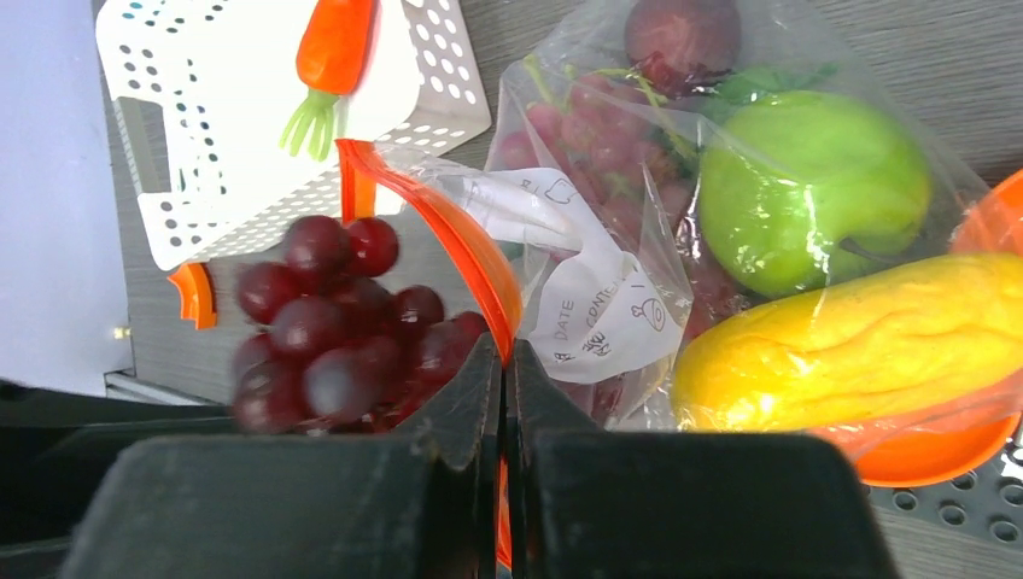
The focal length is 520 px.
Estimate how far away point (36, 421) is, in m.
0.143
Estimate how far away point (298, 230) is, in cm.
15.3
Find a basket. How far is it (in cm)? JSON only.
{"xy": [197, 54], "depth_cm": 46.0}
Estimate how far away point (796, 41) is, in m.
0.229
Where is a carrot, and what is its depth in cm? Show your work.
Position in the image: (339, 30)
Opposite edges: (297, 70), (357, 83)
Size in pixels = sqrt((357 - 297)^2 + (83 - 70)^2) = 61 px
Real size: about 3.9 cm
Distance from the camera = focal length * real size / size in pixels = 520 * 3.9 / 61 = 33.2 cm
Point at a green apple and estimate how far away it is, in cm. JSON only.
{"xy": [814, 169], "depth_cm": 16.7}
